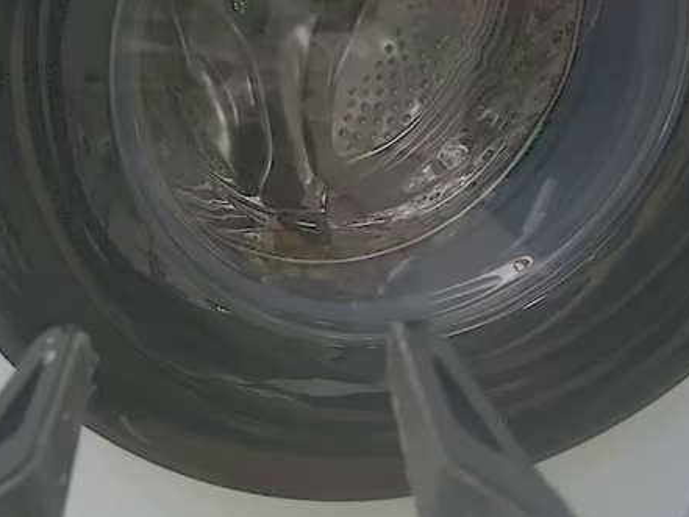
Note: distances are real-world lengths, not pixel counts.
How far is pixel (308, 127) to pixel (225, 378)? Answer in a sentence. The direct distance between pixel (308, 127) and pixel (225, 378) works out to 161 mm.
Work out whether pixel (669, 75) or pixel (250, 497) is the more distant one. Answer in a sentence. Of the two, pixel (669, 75) and pixel (250, 497), the farther is pixel (250, 497).
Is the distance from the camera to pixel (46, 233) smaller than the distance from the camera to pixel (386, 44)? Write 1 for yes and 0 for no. 1
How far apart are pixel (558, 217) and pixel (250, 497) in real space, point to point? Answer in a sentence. Measured point to point, pixel (558, 217) and pixel (250, 497) are 281 mm apart.
